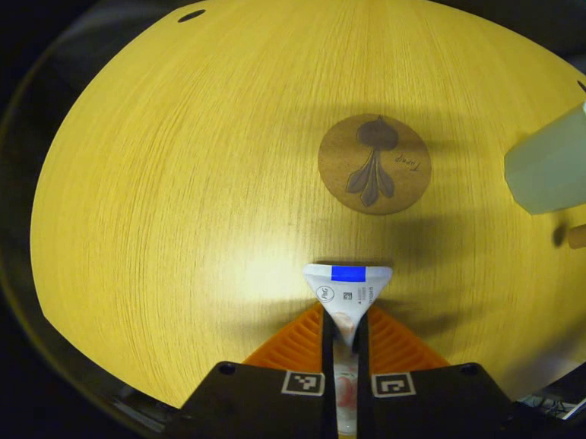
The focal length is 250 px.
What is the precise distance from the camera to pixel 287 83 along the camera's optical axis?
0.603 feet

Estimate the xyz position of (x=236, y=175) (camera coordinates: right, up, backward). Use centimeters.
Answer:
(-4.2, 3.5, -17.1)

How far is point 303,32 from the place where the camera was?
0.200 m

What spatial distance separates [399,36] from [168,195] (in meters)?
0.312

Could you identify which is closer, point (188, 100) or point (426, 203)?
point (426, 203)

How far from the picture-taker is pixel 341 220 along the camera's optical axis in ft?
0.518

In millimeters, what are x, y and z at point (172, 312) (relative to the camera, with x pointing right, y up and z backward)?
(-97, -80, -160)

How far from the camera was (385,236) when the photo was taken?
15.2 cm

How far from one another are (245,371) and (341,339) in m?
0.066

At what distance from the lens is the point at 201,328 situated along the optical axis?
156 mm

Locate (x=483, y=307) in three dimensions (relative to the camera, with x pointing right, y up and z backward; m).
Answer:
(0.138, -0.080, -0.131)

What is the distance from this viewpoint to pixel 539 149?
3.76 inches

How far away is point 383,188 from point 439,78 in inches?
6.31

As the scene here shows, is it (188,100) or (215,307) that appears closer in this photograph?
(215,307)

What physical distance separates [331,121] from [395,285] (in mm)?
146

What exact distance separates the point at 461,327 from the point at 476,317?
0.015 metres

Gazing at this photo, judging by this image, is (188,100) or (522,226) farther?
(188,100)

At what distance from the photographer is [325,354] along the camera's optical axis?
93 millimetres

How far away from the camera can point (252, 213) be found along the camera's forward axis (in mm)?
165

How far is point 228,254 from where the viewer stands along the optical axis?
16.2 cm

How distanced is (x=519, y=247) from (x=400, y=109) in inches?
6.70
